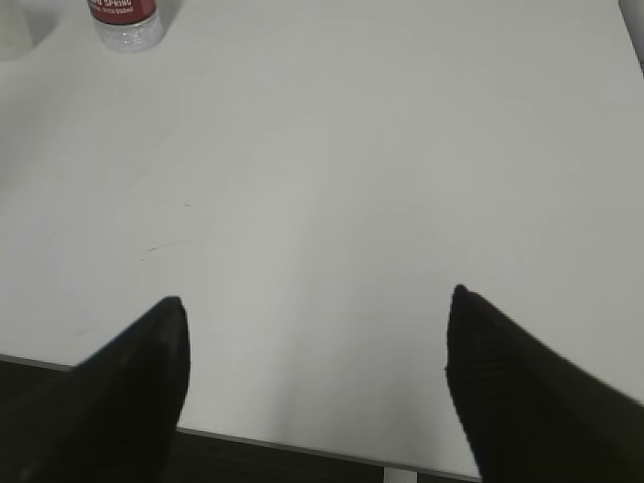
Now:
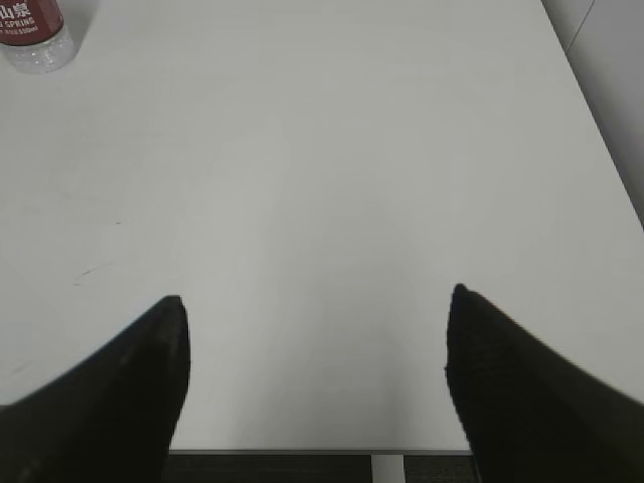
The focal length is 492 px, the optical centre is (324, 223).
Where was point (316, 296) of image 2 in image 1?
[353, 303]
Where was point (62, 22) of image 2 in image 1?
[155, 7]
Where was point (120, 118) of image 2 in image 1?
[194, 104]
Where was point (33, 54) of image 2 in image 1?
[124, 34]
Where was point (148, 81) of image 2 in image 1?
[224, 73]
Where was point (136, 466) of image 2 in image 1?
on the gripper
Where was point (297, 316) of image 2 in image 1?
[332, 319]
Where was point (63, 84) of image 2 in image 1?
[147, 65]
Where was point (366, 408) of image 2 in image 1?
[387, 419]
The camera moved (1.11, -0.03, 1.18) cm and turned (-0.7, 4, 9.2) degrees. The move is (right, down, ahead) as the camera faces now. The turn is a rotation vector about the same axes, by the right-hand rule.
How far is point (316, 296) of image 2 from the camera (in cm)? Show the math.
Same point in image 1: (353, 303)
Lens distortion: small
Corrected for the turn = (353, 303) rotated by (0.7, -4, -9.2) degrees = (331, 294)
Parallax in x = 331 - 316 = 15 px
Pixels from centre = 331 - 324 = 7 px
Depth = (focal length * move right - pixels from centre * move ahead) / parallax = (492 * 1.11 - 7 * 1.18) / 15 = (546.12 - 8.26) / 15 = 537.86 / 15 = 35.9 cm
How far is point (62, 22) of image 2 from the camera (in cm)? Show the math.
Same point in image 1: (155, 7)
Lens distortion: small
Corrected for the turn = (155, 7) rotated by (0.7, -4, -9.2) degrees = (80, 27)
Parallax in x = 80 - 62 = 18 px
Pixels from centre = 80 - 324 = -244 px
Depth = (focal length * move right - pixels from centre * move ahead) / parallax = (492 * 1.11 - (-244) * 1.18) / 18 = (546.12 - (-287.92)) / 18 = 834.04 / 18 = 46.3 cm
